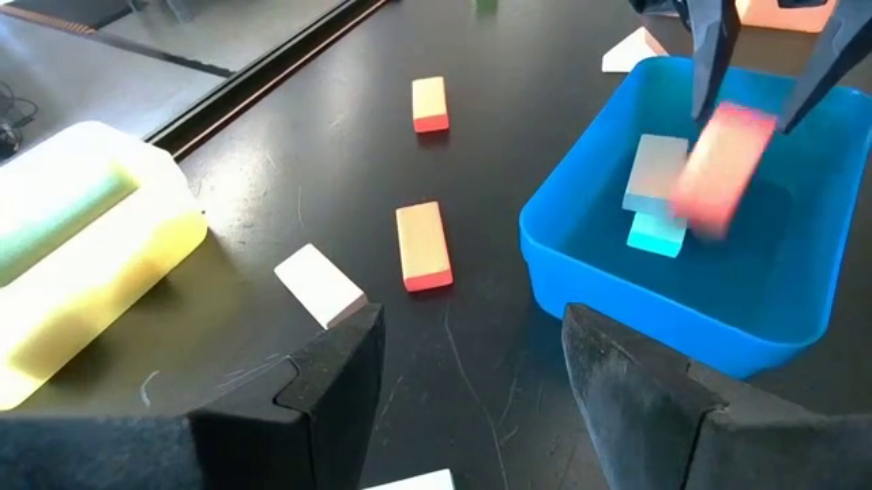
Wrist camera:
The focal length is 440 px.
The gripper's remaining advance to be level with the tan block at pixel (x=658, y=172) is 16.7 centimeters.
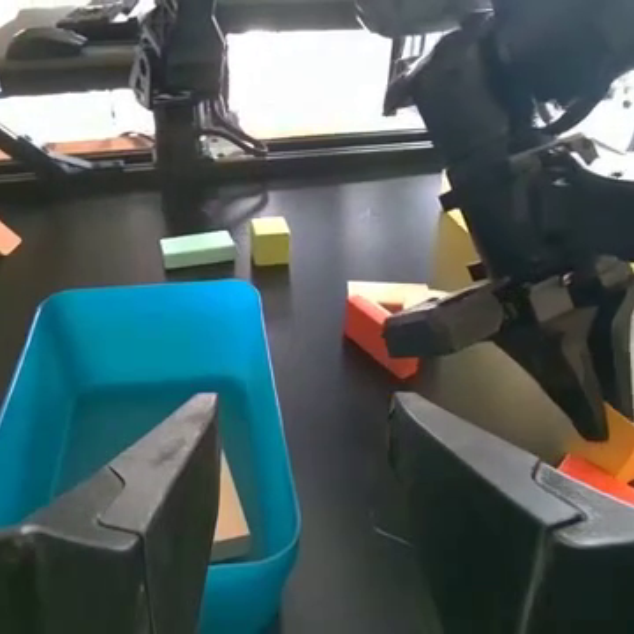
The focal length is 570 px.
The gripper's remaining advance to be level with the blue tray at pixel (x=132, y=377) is 23.6 centimeters.
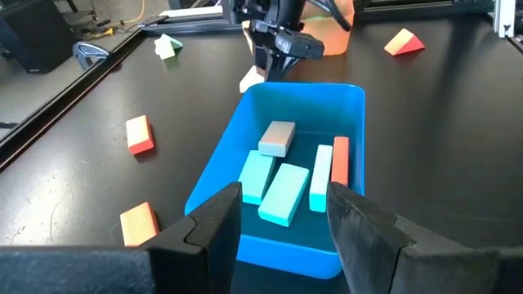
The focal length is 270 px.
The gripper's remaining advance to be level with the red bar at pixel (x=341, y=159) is 13.9 centimeters.
